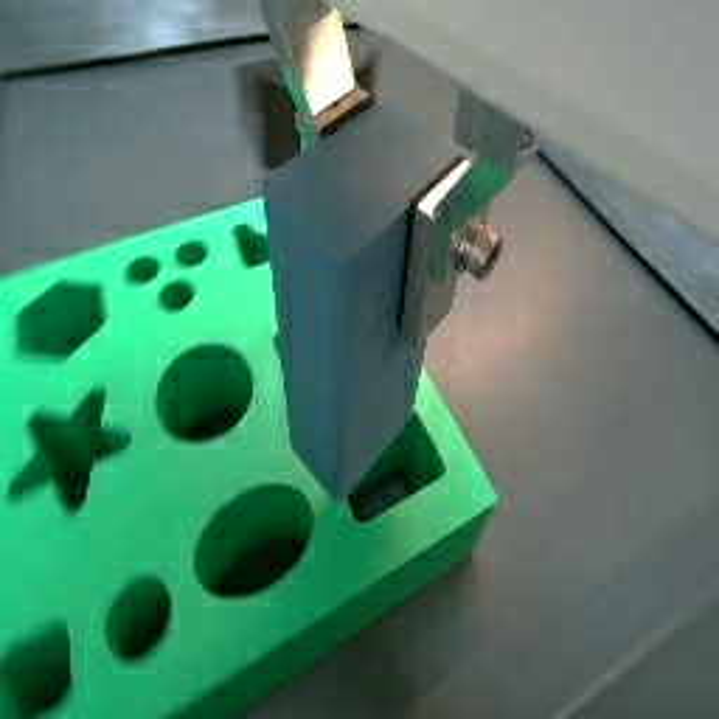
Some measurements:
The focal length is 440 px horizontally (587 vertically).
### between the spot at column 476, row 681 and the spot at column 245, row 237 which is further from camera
It's the spot at column 245, row 237.

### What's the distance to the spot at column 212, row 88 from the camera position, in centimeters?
51.6 cm or so.

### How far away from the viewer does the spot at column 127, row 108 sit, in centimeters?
Depth: 48.4 cm.

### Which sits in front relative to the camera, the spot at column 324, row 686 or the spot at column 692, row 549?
Going with the spot at column 324, row 686.

